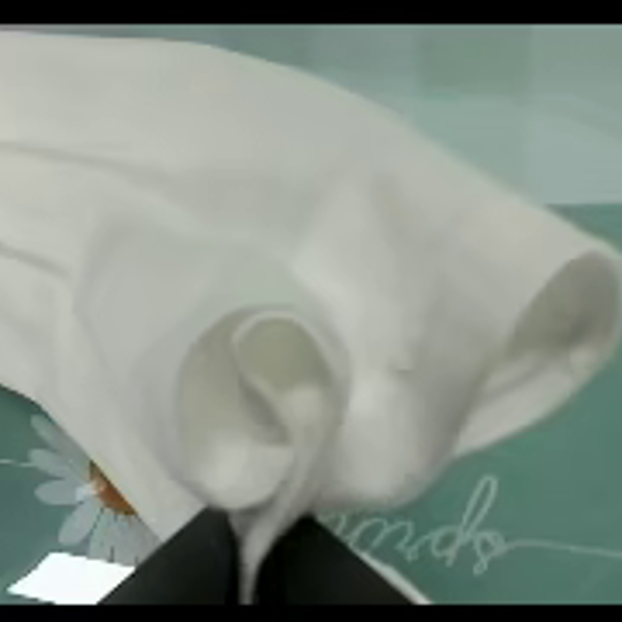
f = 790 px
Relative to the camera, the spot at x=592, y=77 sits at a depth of 28 centimetres.
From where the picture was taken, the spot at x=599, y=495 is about 31 centimetres away.
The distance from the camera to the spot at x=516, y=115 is 29 centimetres.
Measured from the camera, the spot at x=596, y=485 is 31 centimetres away.
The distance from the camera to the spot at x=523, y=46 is 28 centimetres.
